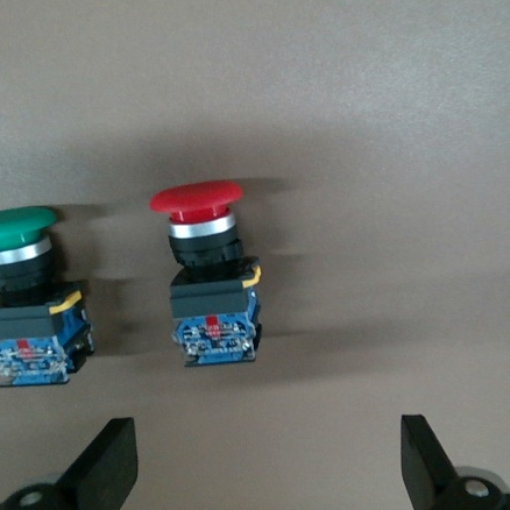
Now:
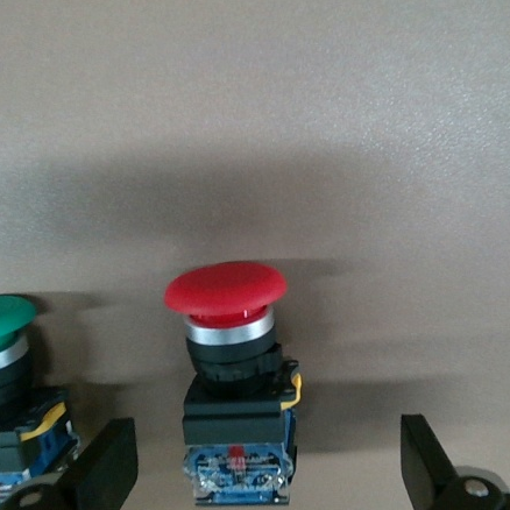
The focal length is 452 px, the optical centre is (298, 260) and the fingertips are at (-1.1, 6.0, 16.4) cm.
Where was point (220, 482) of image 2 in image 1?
[202, 347]
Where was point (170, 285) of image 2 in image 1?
[155, 194]
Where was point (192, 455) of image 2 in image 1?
[179, 326]
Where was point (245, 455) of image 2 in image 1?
[218, 324]
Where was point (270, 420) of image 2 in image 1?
[235, 295]
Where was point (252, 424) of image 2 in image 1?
[222, 299]
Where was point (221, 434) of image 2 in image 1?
[200, 308]
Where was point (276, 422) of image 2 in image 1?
[240, 296]
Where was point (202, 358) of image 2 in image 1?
[180, 249]
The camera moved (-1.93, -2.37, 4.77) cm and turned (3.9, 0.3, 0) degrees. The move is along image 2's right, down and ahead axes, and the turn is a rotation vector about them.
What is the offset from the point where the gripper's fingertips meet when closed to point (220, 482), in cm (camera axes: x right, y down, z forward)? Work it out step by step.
In image 1: (202, 347)
Lens distortion: small
Corrected for the turn = (202, 347) rotated by (-3.9, -0.3, 0) degrees = (198, 379)
Parallax in y = 379 - 482 = -103 px
Pixels from centre = 379 - 260 = 119 px
Depth = (focal length × move down - pixels from centre × move ahead) / parallax = (452 × (-2.37) - 119 × 4.77) / (-103) = (-1071.24 - 567.63) / (-103) = -1638.87 / (-103) = 15.9 cm
Right of the camera = (x - centre x) × depth / focal length = (220 - 298) × 15.9 / 452 = -2.7 cm
Down from the camera = (y - centre y) × depth / focal length = (482 - 260) × 15.9 / 452 = 7.8 cm
From the fingertips = (right, down, depth) - fingertips = (-2.7, 7.8, 15.9) - (-1.1, 6.0, 16.4) = (-1.6, 1.8, -0.5) cm
Would closing now pinch that exact spot? no
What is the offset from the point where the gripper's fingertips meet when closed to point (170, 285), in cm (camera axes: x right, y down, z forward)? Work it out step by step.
In image 1: (155, 194)
Lens distortion: small
Corrected for the turn = (155, 194) rotated by (-3.9, -0.3, 0) degrees = (153, 225)
Parallax in y = 225 - 285 = -60 px
Pixels from centre = 225 - 260 = -35 px
Depth = (focal length × move down - pixels from centre × move ahead) / parallax = (452 × (-2.37) - (-35) × 4.77) / (-60) = (-1071.24 - (-166.95)) / (-60) = -904.29 / (-60) = 15.1 cm
Right of the camera = (x - centre x) × depth / focal length = (170 - 298) × 15.1 / 452 = -4.3 cm
Down from the camera = (y - centre y) × depth / focal length = (285 - 260) × 15.1 / 452 = 0.8 cm
From the fingertips = (right, down, depth) - fingertips = (-4.3, 0.8, 15.1) - (-1.1, 6.0, 16.4) = (-3.2, -5.2, -1.3) cm
Would closing now pinch that exact spot? no
